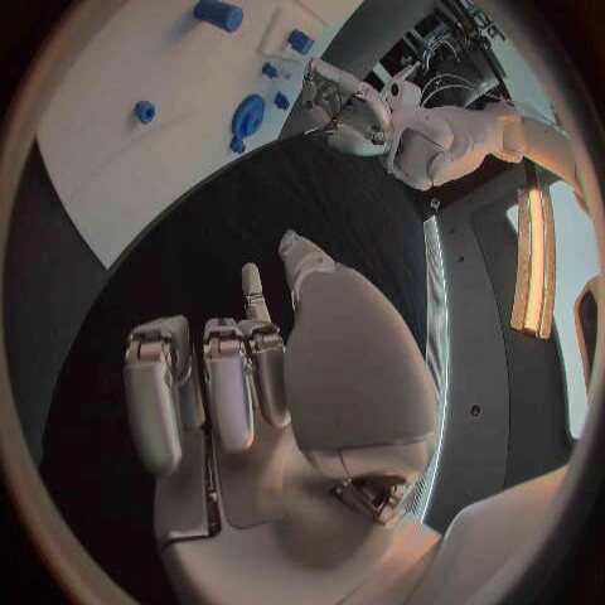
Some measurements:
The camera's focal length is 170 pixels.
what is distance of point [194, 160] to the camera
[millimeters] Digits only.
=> 171
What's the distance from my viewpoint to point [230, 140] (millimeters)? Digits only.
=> 204
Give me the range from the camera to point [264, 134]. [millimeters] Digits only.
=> 272
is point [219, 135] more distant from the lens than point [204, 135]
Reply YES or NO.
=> YES
